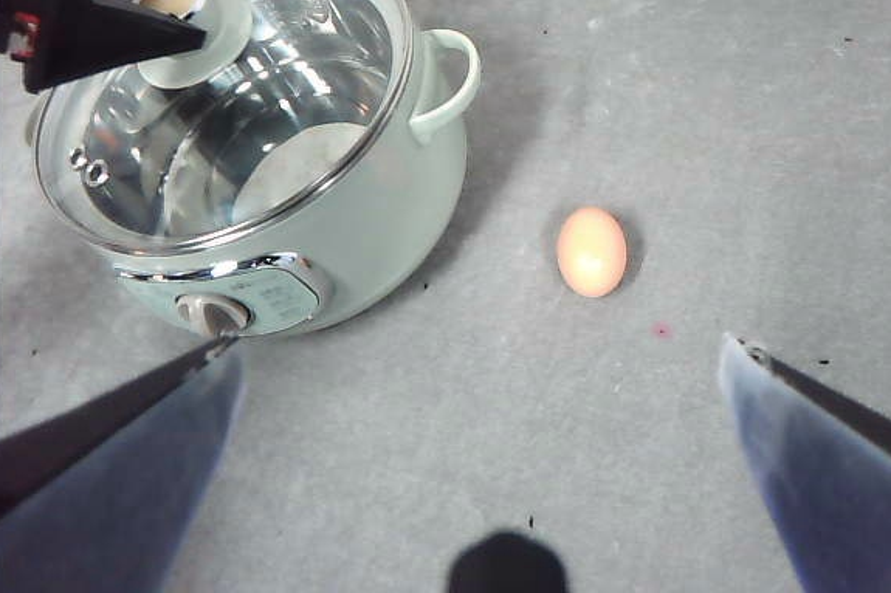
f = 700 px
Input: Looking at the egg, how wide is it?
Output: 4.4cm
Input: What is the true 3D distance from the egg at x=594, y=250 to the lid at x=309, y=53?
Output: 23.8cm
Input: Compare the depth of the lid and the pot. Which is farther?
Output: The lid
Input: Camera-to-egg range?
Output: 41.7cm
